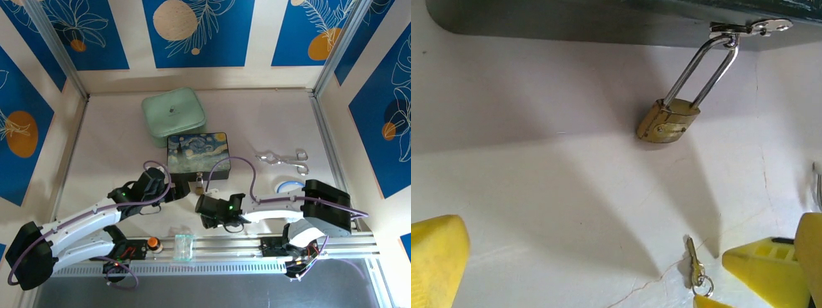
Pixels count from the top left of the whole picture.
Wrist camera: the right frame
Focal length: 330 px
What left-right shift would put the TCP in line with the padlock at column 668, row 120?
=> Right by 2.1 cm
How far must you still advance to be level with the padlock at column 668, row 120?
=> Approximately 8.9 cm
